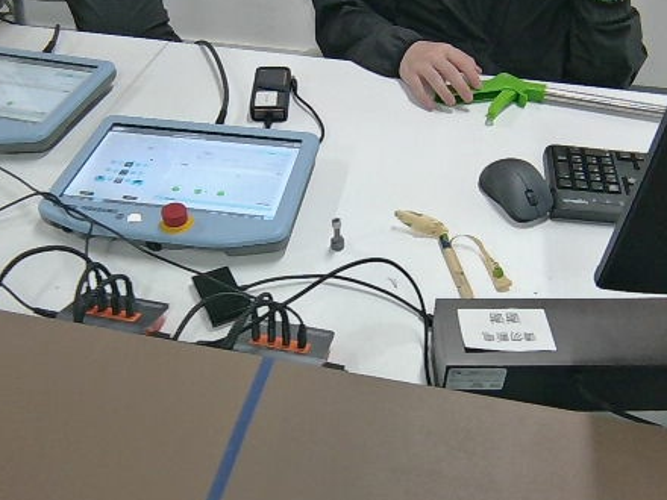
### Depth reading at the spot at [285, 478]?
47.8 centimeters

### How far from the spot at [317, 470] is the spot at [458, 238]?
39.8 centimeters

### The spot at [625, 99] vs the spot at [317, 470]: is the first one nearer the camera? Reply YES or NO.
NO

### Compare the depth of the spot at [44, 88] and the spot at [544, 438]. Which is farther?
the spot at [44, 88]

### How much more distant from the viewpoint is the spot at [429, 102] than the spot at [458, 238]?
20.9 centimeters

### Length of the straight line joining the spot at [44, 88] and the spot at [285, 478]?
76.2 centimeters

### Can you measure the spot at [544, 438] to the spot at [429, 102]?
62.7 centimeters

